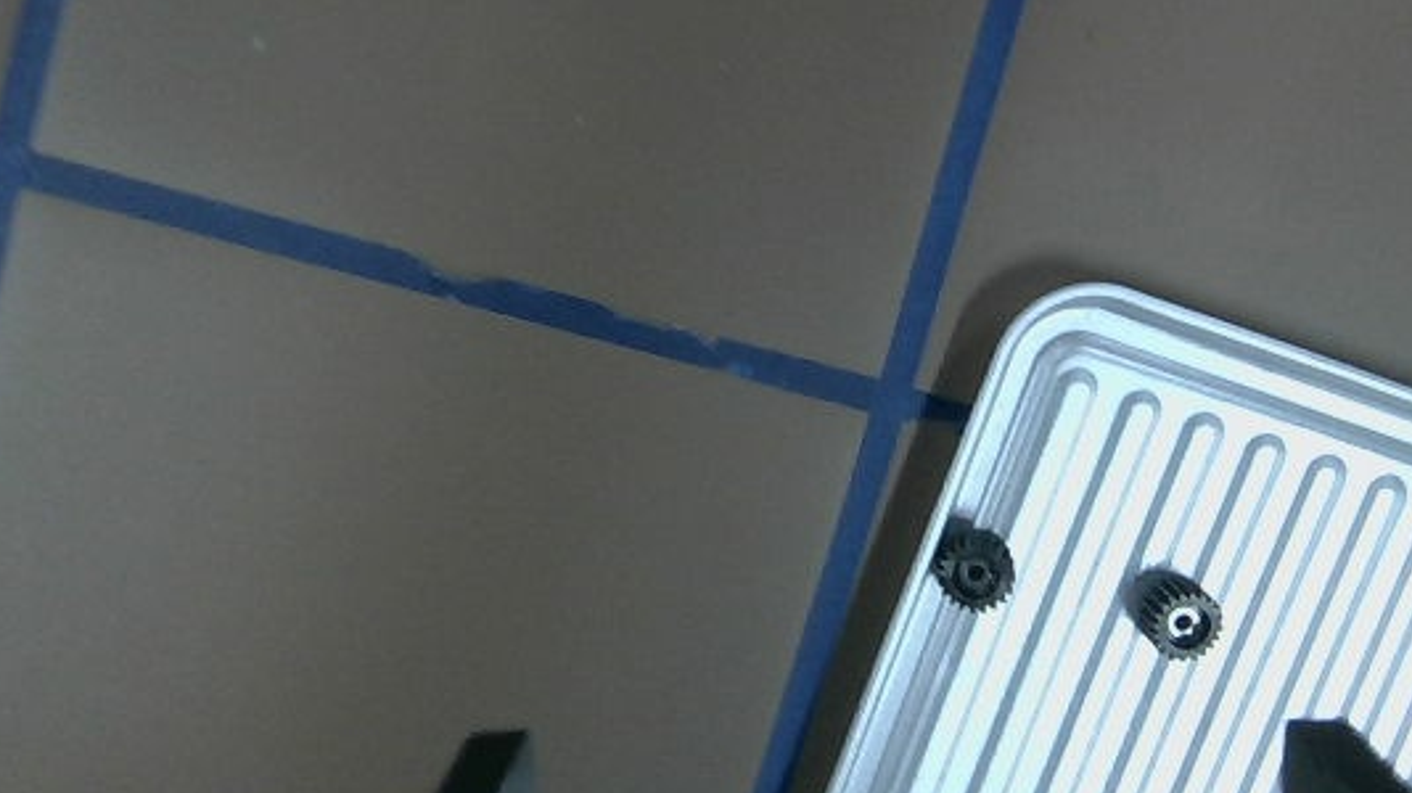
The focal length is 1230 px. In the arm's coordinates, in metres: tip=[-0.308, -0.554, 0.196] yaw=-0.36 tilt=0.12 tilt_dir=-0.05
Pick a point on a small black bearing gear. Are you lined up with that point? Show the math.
Small black bearing gear: at (971, 561)
Spot straight below the gripper: (775, 469)
Gap right in the picture ~ 0.054 m
Gap up in the picture ~ -0.027 m
Picture right, in the arm's axes = (cos(yaw), sin(yaw)) = (cos(-0.36), sin(-0.36)) = (0.936, -0.352)
Picture up, in the arm's axes = (-sin(yaw), cos(yaw)) = (0.352, 0.936)
Move = gap right * picture right + gap up * picture up = 0.054 * (0.936, -0.352) + (-0.027) * (0.352, 0.936) = (0.041, -0.044) m
Target = tip + move = (-0.308, -0.554) + (0.041, -0.044) = (-0.267, -0.598) m
Length of the move = sqrt(0.041**2 + (-0.044)**2) = 0.060 m
Lined up (within 0.02 m)? 0.060 >= 0.02, so no
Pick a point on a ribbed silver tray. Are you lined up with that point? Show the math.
Ribbed silver tray: at (1048, 781)
Spot straight below the gripper: (775, 469)
Gap right in the picture ~ 0.080 m
Gap up in the picture ~ -0.098 m
Picture right, in the arm's axes = (cos(yaw), sin(yaw)) = (cos(-0.36), sin(-0.36)) = (0.936, -0.352)
Picture up, in the arm's axes = (-sin(yaw), cos(yaw)) = (0.352, 0.936)
Move = gap right * picture right + gap up * picture up = 0.080 * (0.936, -0.352) + (-0.098) * (0.352, 0.936) = (0.040, -0.120) m
Target = tip + move = (-0.308, -0.554) + (0.040, -0.120) = (-0.268, -0.674) m
Length of the move = sqrt(0.040**2 + (-0.120)**2) = 0.126 m
Lined up (within 0.02 m)? 0.126 >= 0.02, so no
